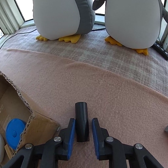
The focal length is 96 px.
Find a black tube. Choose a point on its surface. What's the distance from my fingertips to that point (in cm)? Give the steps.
Where the fingertips would meet: at (84, 122), depth ≈ 12.9 cm
Black tube: at (81, 122), depth ≈ 11.6 cm
Forward = object depth - fingertip depth = 11.6 - 12.9 = -1.3 cm
Right of the fingertips ≈ -0.3 cm
Down from the fingertips ≈ -0.4 cm
Straight-line distance = √(forward² + right² + down²) = √((-1.3)² + (-0.3)² + (-0.4)²) = 1.4 cm
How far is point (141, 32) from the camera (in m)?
0.125
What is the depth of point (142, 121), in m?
0.118
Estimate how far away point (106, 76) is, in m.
0.155
